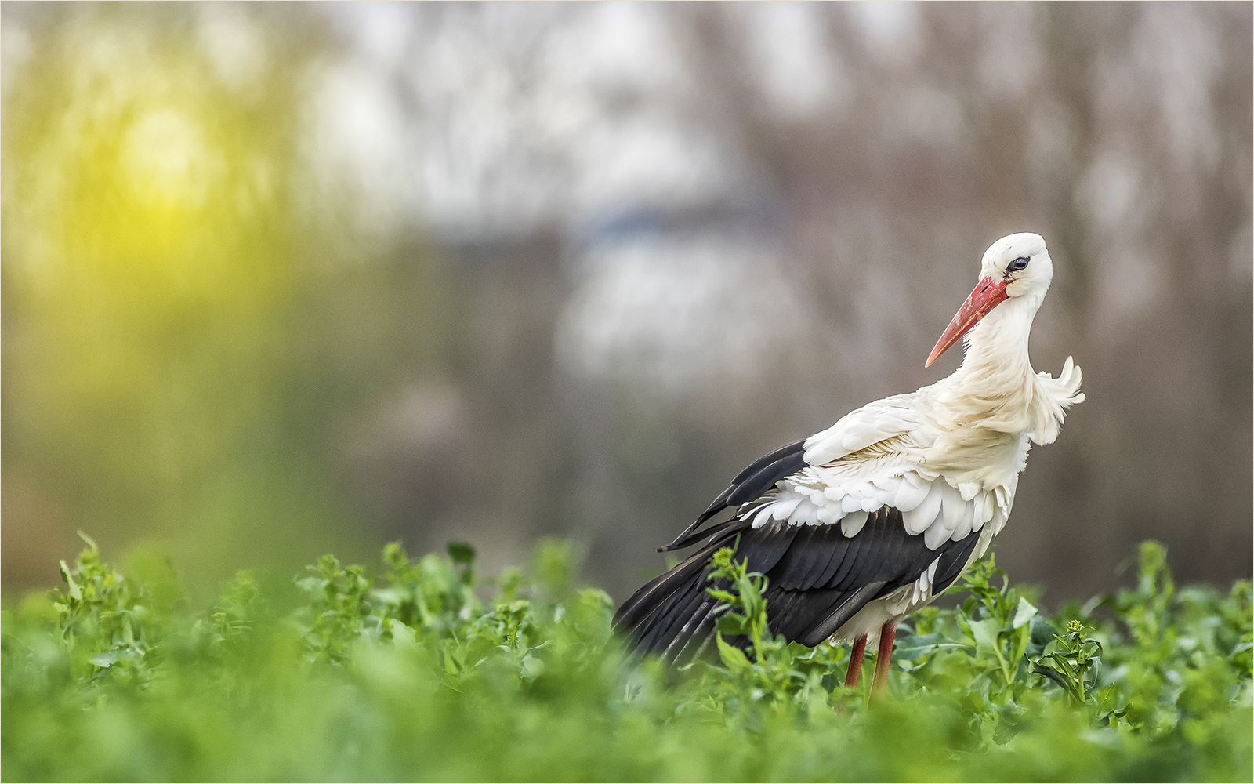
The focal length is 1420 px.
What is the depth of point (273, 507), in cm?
128.7
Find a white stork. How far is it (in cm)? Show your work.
Position in the image: (882, 489)
Edge pixels: (668, 658), (1051, 275)
Span in the image = √((1051 − 668)² + (658 − 275)²) = 542 px
Physical span ≈ 76.0 cm
Depth = focal length × physical span / span in the image = 1420 × 76.0 / 542 = 199.1 cm
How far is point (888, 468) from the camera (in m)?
1.990
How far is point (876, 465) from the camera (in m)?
2.001
